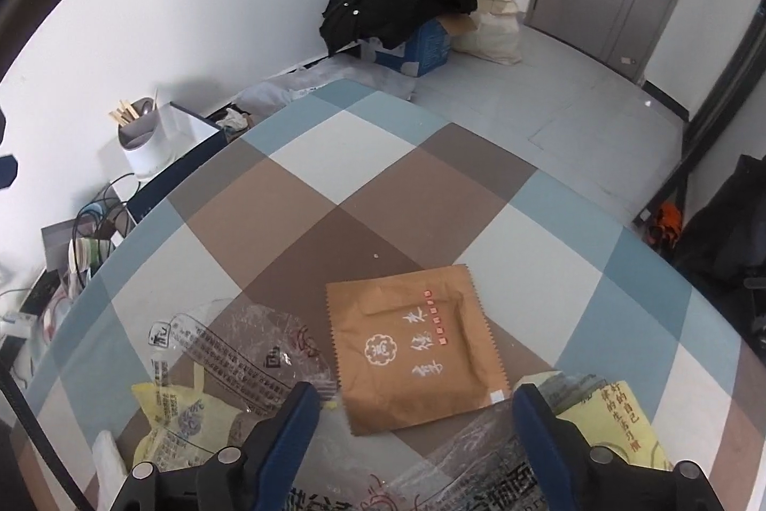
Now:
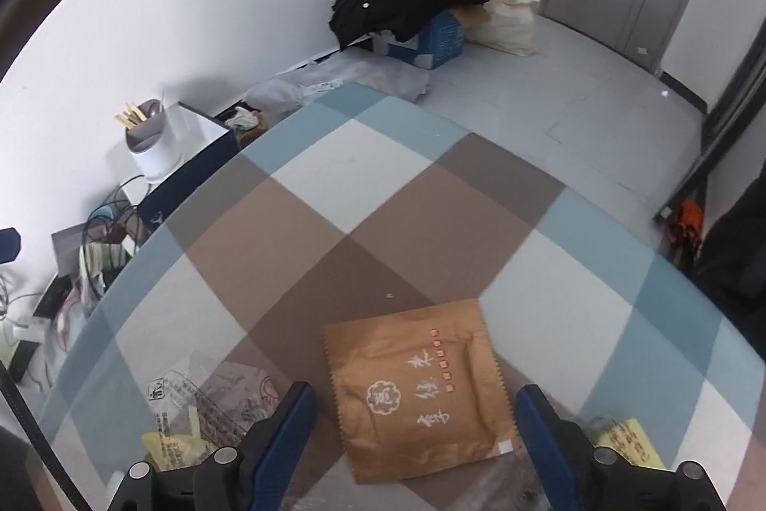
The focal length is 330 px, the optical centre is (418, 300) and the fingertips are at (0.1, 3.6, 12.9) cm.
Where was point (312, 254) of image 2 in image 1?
[304, 222]
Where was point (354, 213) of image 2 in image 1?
[345, 187]
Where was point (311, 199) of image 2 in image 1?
[305, 176]
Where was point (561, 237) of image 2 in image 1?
[532, 210]
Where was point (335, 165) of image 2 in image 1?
[327, 148]
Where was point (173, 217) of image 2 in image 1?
[174, 192]
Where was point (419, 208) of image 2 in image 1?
[403, 184]
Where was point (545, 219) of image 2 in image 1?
[517, 195]
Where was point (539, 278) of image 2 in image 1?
[513, 244]
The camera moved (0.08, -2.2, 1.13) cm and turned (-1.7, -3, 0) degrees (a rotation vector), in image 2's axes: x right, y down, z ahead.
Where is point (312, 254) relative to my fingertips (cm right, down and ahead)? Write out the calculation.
Same point in image 1: (304, 222)
Lens distortion: too large to triangulate
Depth ≈ 14.0 cm
Right of the camera ≈ -4.7 cm
Down from the camera ≈ -2.1 cm
From the fingertips = (right, down, depth) − fingertips = (-4.7, -2.1, 14.0) − (0.1, 3.6, 12.9) = (-4.8, -5.7, 1.1) cm
Would closing now pinch that exact spot? no
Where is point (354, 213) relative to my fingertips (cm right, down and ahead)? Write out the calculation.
Same point in image 1: (345, 187)
Lens distortion: too large to triangulate
Depth ≈ 14.9 cm
Right of the camera ≈ -3.0 cm
Down from the camera ≈ -4.1 cm
From the fingertips = (right, down, depth) − fingertips = (-3.0, -4.1, 14.9) − (0.1, 3.6, 12.9) = (-3.1, -7.7, 2.0) cm
Would closing now pinch that exact spot? no
